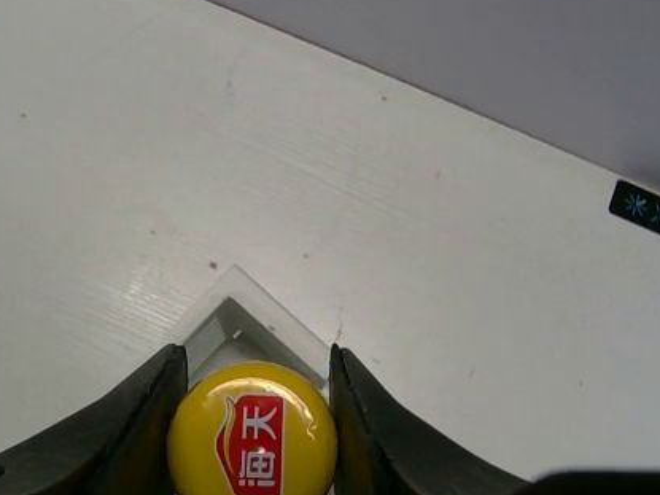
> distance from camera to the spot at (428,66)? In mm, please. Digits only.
526
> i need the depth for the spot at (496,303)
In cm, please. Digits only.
50.1
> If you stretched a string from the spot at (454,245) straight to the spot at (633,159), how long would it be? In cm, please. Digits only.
16.4
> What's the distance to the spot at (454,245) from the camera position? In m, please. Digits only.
0.513
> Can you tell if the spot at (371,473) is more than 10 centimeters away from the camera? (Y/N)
N
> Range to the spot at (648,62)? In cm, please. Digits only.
43.7
